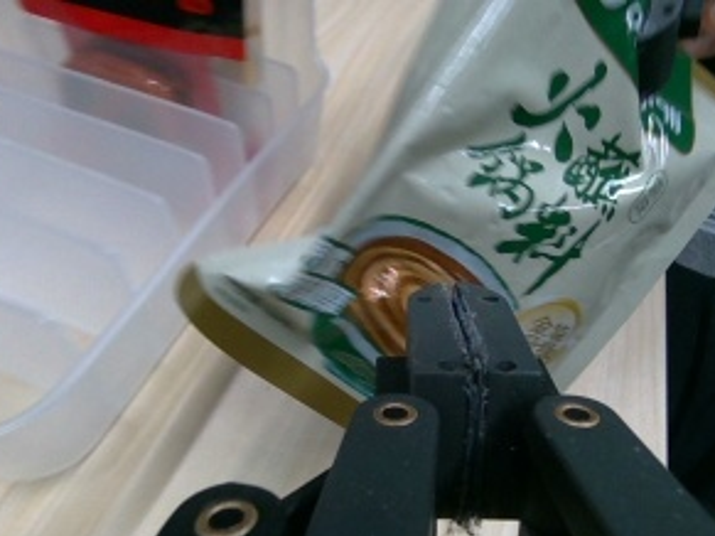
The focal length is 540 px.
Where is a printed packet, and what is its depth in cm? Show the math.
Position in the image: (544, 183)
Endpoints: (308, 401), (637, 56)
Apparent size = √((637 - 308)² + (401 - 56)²) = 477 px
Physical size ≈ 12.7 cm
Depth = focal length × physical size / apparent size = 540 × 12.7 / 477 = 14.4 cm
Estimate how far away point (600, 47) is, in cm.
13.7
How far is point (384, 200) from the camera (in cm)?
12.7
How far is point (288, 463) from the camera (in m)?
0.194
